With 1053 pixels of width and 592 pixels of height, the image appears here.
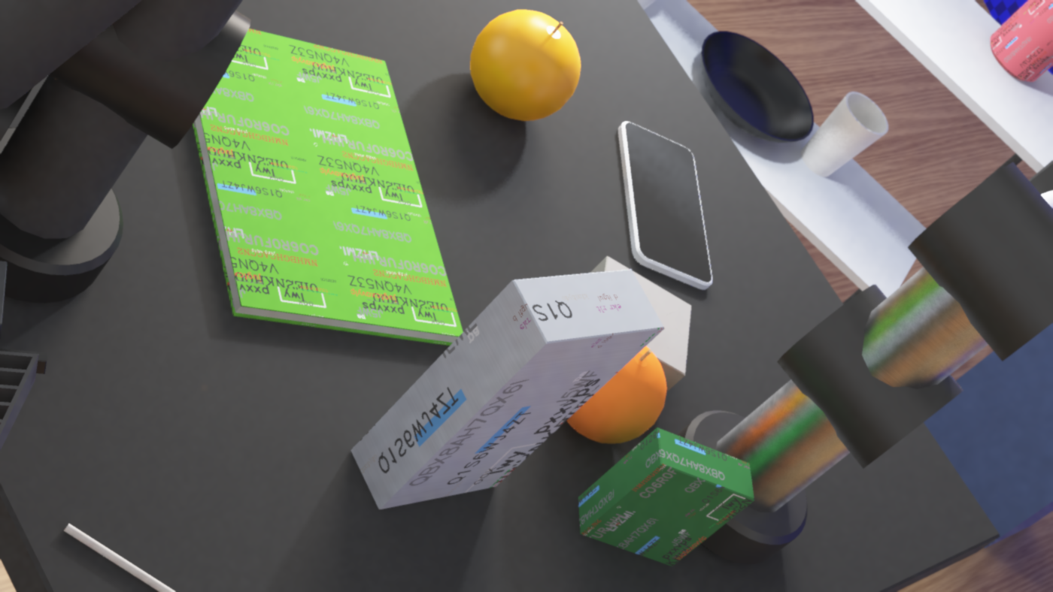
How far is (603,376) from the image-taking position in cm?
107.1

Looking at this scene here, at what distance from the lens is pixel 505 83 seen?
1344mm

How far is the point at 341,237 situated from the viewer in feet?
3.92

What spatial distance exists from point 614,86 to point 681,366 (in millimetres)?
312

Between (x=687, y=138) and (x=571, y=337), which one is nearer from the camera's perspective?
(x=571, y=337)

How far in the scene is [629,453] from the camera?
115.8 cm

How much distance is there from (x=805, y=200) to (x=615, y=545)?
1.12 m

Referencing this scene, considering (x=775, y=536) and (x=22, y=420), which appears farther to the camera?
(x=775, y=536)

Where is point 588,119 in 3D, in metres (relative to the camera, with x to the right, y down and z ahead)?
(0.048, -0.137, 1.453)

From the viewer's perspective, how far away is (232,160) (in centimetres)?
118.0

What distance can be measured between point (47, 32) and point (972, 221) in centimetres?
51.5

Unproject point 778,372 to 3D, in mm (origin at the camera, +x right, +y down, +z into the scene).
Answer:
(189, 57, 1399)

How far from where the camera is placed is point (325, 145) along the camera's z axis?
123.9cm

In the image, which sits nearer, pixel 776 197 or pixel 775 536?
pixel 775 536

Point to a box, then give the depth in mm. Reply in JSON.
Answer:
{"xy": [665, 497], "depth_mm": 1148}

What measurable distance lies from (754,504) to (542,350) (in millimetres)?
297

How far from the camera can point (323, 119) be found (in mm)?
1253

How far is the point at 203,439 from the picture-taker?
1.05 m
